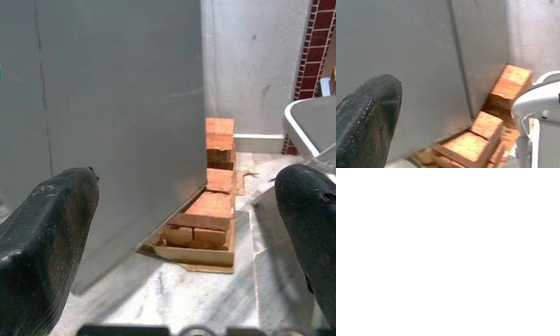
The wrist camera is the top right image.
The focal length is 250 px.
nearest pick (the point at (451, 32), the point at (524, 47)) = point at (451, 32)
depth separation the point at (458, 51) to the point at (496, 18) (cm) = 19
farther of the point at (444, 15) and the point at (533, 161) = point at (444, 15)
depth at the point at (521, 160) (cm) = 43
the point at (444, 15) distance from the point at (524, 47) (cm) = 53
